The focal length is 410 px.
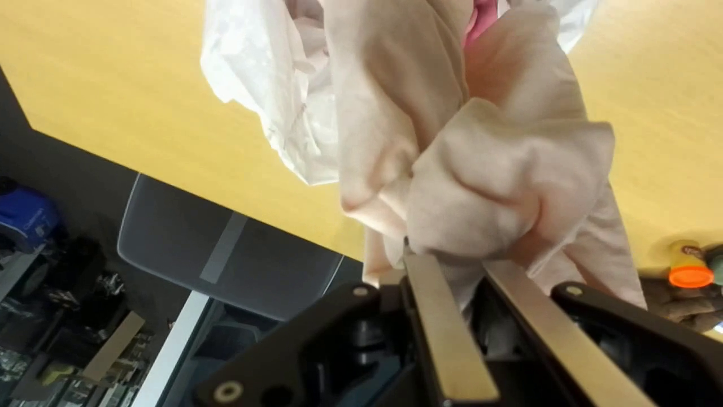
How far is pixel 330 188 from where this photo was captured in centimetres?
76.2

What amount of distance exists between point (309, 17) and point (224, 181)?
493 millimetres

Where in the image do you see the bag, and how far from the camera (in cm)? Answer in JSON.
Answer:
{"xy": [248, 63], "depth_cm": 35.8}

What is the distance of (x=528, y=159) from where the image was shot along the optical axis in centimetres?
12.7

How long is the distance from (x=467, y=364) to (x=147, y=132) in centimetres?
83.3

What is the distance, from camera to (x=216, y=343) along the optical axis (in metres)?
2.75

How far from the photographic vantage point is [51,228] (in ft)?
13.36

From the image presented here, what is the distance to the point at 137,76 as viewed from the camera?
25.90 inches

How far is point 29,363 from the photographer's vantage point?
513.6 cm

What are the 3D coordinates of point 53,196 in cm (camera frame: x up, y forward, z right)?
(8.6, 387.9, -289.9)

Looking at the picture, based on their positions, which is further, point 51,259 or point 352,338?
point 51,259

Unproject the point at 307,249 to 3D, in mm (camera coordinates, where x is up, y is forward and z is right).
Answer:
(-103, 985, -133)

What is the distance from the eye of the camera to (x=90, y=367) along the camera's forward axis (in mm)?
5658

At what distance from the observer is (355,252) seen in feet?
3.10

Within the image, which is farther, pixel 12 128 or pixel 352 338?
pixel 12 128

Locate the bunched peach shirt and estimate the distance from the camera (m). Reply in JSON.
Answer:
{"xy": [480, 186], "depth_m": 0.133}

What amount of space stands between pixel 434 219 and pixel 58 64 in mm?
794

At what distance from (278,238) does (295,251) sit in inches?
1.99

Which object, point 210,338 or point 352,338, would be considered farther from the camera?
point 210,338
